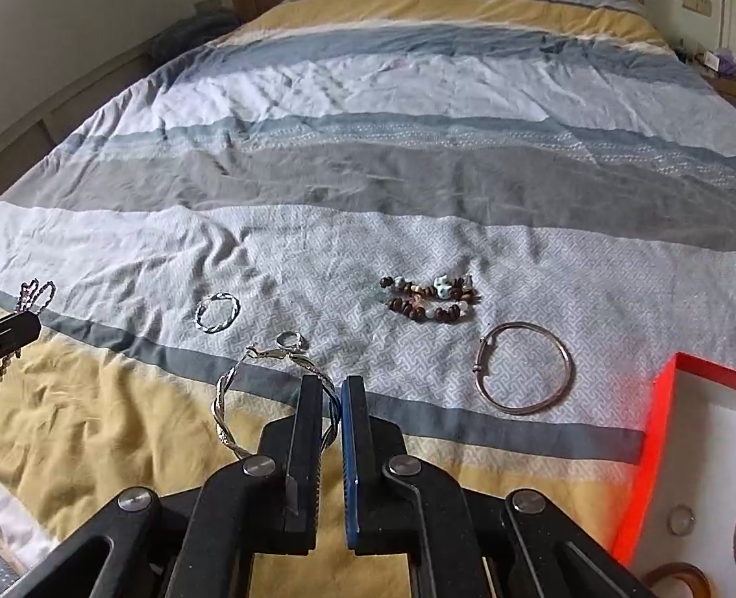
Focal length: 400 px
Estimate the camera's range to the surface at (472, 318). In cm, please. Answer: About 29.2 cm.
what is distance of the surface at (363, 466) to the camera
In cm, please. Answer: I'd estimate 8.3 cm.
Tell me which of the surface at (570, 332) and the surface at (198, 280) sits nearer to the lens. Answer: It's the surface at (570, 332).
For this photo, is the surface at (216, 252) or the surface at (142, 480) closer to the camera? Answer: Closer: the surface at (142, 480)
